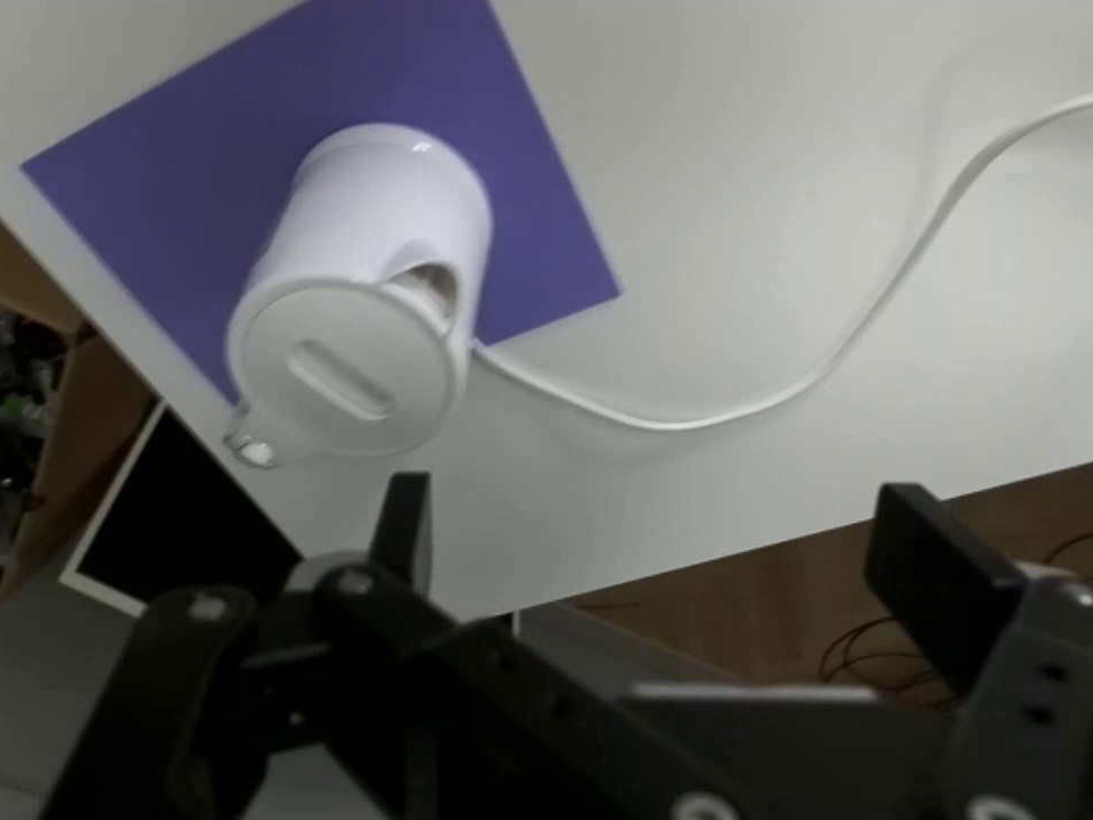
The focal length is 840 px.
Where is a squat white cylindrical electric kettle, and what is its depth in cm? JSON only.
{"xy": [351, 326], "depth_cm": 40.5}
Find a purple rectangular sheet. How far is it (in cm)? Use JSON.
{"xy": [163, 180], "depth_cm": 55.8}
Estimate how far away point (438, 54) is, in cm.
50.6
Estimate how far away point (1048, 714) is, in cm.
8.5
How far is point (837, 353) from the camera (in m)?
0.625
